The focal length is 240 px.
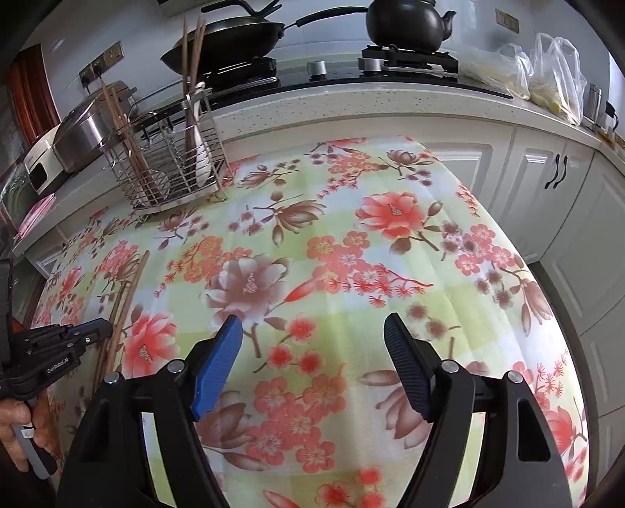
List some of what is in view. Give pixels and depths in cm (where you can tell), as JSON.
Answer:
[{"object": "wok", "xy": [226, 39]}, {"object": "rack", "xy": [171, 163], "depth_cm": 26.8}, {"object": "black kettle", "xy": [406, 23]}, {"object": "counter", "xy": [351, 105], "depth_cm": 29.3}, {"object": "steel pot", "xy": [86, 129]}]

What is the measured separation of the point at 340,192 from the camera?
0.921 ft

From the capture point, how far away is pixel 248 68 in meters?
0.388

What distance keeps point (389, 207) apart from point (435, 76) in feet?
1.490

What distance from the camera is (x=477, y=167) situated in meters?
0.419

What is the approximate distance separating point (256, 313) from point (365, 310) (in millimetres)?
87

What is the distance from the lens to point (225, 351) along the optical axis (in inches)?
3.71

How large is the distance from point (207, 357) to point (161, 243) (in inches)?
9.98

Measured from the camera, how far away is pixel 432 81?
1.068 ft

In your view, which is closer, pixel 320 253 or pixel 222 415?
pixel 222 415

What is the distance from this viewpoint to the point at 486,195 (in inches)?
18.94

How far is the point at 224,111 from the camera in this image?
0.975 ft

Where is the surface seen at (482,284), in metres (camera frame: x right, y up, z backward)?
(0.150, -0.023, -0.175)

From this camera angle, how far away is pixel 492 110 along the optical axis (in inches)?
11.27

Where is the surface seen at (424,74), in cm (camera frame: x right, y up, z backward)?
(25.6, 42.4, -39.0)

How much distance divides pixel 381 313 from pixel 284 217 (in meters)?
0.150

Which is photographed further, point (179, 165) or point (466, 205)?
point (179, 165)

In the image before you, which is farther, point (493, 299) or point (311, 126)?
point (311, 126)
